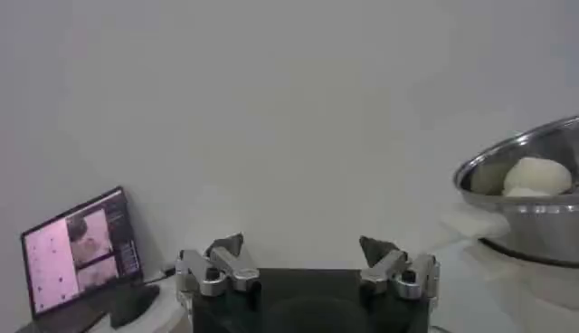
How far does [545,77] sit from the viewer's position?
1.965 ft

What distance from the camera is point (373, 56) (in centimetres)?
65.1

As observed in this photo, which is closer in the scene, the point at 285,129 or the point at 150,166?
the point at 285,129

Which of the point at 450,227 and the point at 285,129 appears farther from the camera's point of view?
the point at 285,129

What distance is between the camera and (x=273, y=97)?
2.301 feet

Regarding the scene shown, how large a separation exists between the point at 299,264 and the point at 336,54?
1.671ft

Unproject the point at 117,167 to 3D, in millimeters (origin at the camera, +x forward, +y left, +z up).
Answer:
(799, 458, -3)

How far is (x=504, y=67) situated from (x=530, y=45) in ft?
0.19

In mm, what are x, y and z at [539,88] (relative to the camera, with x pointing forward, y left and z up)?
(604, -514, 160)

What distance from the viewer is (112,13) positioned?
2.428ft

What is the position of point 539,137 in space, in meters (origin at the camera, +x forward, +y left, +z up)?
(0.457, -0.390, 0.044)

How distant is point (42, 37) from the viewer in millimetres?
783

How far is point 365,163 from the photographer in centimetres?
68.8

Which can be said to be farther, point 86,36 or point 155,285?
point 86,36

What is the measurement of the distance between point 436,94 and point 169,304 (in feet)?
2.18

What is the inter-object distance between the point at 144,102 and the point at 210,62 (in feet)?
0.67

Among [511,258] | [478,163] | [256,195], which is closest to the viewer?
[511,258]

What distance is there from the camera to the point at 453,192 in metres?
0.67

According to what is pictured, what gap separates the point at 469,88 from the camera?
62.7 cm

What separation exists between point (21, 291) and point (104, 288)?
0.38 meters

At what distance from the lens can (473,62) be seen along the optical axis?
61.8 cm

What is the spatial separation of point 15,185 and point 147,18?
0.62 meters

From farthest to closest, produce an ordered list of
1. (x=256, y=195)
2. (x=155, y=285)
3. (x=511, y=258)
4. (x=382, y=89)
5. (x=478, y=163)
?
1. (x=256, y=195)
2. (x=382, y=89)
3. (x=155, y=285)
4. (x=478, y=163)
5. (x=511, y=258)
